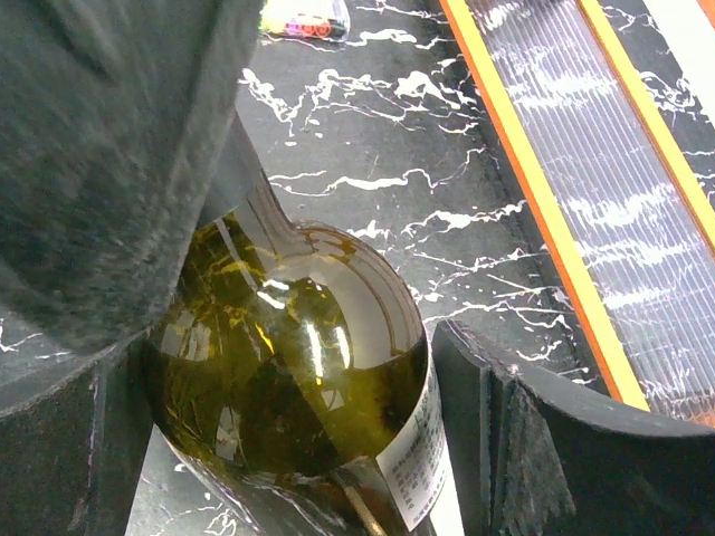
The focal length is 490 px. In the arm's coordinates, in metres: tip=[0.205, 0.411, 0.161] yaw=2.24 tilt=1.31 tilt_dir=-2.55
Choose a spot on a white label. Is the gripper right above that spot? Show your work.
White label: at (412, 460)
Where the gripper would land: (303, 330)
Gap right in the picture ≈ 0.022 m
Gap up in the picture ≈ -0.039 m
Picture right, in the arm's axes = (cos(yaw), sin(yaw)) = (cos(2.24), sin(2.24)) = (-0.620, 0.784)
Picture up, in the arm's axes = (-sin(yaw), cos(yaw)) = (-0.784, -0.620)
Move = gap right · picture right + gap up · picture up = 0.022 · (-0.620, 0.784) + (-0.039) · (-0.784, -0.620) = (0.017, 0.041) m
Target = tip + move = (0.205, 0.411) + (0.017, 0.041) = (0.222, 0.452) m
Length of the move = √(0.017² + 0.041²) = 0.044 m
Lined up (within 0.02 m)? 0.044 ≥ 0.02, so no
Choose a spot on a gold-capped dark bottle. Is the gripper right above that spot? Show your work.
Gold-capped dark bottle: at (291, 382)
Where the gripper would land: (303, 330)
Gap right in the picture ≈ -0.011 m
Gap up in the picture ≈ -0.024 m
Picture right, in the arm's axes = (cos(yaw), sin(yaw)) = (cos(2.24), sin(2.24)) = (-0.620, 0.784)
Picture up, in the arm's axes = (-sin(yaw), cos(yaw)) = (-0.784, -0.620)
Move = gap right · picture right + gap up · picture up = -0.011 · (-0.620, 0.784) + (-0.024) · (-0.784, -0.620) = (0.026, 0.006) m
Target = tip + move = (0.205, 0.411) + (0.026, 0.006) = (0.231, 0.417) m
Length of the move = √(0.026² + 0.006²) = 0.027 m
Lined up (within 0.02 m)? 0.027 ≥ 0.02, so no
